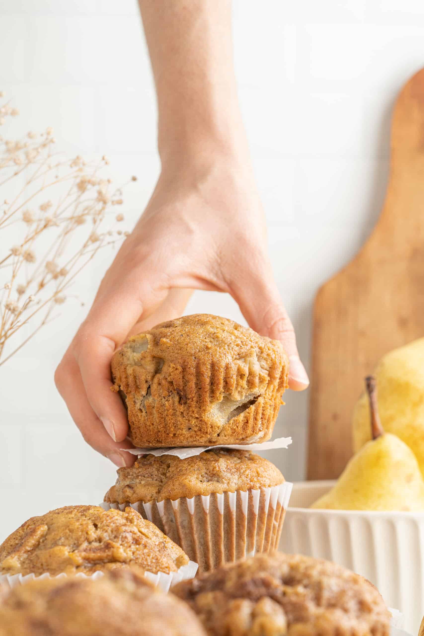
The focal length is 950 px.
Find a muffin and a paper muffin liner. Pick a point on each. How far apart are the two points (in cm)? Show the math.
Muffin: at (208, 502), depth ≈ 36.9 cm
Paper muffin liner: at (220, 523), depth ≈ 37.2 cm
Gap across the image ≈ 1.0 cm
Depth gap = 37.2 - 36.9 = 0.3 cm
Straight-line distance = sqrt(gap across the image^2 + depth gap^2) = sqrt(1.0^2 + 0.3^2) = 1.0 cm
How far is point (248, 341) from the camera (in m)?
0.38
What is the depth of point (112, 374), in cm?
39.2
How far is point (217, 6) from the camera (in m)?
0.50
